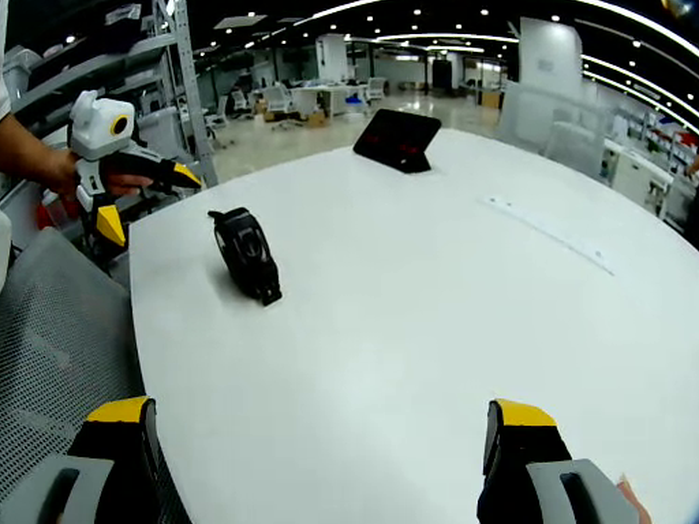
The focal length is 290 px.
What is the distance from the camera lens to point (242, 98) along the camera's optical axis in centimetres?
431.7

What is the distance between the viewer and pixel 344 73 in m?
5.03

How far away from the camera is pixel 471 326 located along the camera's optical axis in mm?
272

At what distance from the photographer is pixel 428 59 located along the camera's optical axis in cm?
517.0

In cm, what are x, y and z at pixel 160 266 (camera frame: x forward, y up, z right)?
(35.5, -0.8, -27.3)

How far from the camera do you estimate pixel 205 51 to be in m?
4.01

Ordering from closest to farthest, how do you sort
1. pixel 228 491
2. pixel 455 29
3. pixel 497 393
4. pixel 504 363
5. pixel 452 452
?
pixel 228 491 < pixel 452 452 < pixel 497 393 < pixel 504 363 < pixel 455 29

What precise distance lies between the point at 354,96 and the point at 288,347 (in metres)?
5.29

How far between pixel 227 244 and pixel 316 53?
20.924 feet

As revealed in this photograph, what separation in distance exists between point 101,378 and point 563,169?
1181 millimetres

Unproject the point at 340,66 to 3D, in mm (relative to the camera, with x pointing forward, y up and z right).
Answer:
(4926, 3996, -89)

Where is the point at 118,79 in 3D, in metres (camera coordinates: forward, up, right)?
(0.791, 0.839, -1.025)

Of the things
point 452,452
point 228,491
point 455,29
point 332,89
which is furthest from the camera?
point 455,29

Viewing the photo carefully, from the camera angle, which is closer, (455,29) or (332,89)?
(332,89)

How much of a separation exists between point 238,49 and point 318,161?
5862 millimetres

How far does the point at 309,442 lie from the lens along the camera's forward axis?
0.601ft

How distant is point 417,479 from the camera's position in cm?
15.9

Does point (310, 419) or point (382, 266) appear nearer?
point (310, 419)

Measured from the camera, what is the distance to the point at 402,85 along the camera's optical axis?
533.6cm

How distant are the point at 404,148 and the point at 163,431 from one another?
0.67 meters

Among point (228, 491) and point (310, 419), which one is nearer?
point (228, 491)

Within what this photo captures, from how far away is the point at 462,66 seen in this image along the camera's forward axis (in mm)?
5057

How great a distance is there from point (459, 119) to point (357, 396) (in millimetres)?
5065
